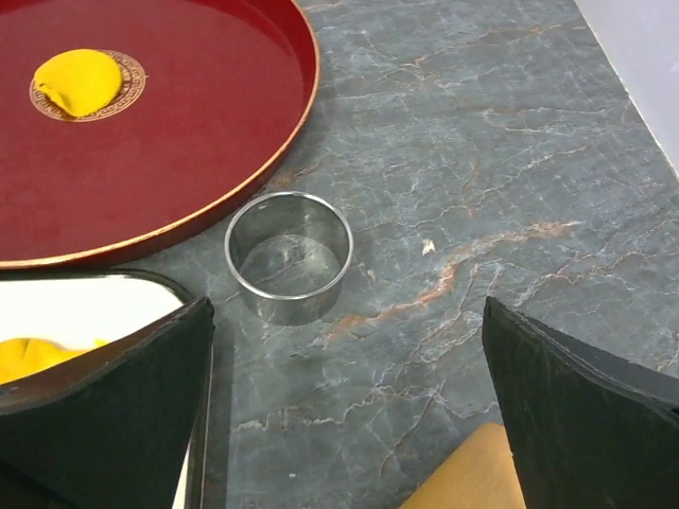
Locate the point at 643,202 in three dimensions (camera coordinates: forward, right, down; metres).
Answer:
(0.291, 0.198, -0.034)

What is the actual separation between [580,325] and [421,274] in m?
0.089

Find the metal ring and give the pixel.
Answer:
[289,256]

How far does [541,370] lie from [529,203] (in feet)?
0.669

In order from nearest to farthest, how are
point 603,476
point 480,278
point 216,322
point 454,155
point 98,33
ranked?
point 603,476, point 216,322, point 480,278, point 454,155, point 98,33

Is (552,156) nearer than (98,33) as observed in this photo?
Yes

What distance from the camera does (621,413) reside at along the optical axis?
72 millimetres

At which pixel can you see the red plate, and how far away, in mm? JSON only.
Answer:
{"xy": [223, 159], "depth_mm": 277}

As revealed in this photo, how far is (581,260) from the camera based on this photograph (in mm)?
263

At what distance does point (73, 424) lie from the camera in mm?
76

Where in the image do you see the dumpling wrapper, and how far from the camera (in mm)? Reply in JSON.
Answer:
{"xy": [79, 81], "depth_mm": 295}

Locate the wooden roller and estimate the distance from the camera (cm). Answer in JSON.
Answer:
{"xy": [466, 478], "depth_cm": 16.8}

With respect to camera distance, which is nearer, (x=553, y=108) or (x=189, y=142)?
(x=189, y=142)

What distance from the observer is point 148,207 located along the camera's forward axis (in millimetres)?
256

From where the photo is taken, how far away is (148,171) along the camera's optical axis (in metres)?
0.269

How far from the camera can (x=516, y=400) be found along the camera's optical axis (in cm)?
11.8

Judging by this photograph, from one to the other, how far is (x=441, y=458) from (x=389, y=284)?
0.089 m

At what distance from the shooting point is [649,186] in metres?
0.299

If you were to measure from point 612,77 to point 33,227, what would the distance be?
0.415m

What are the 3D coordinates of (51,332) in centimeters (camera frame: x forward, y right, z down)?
(21.4, -13.3, 3.6)

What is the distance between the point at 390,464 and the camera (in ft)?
0.653
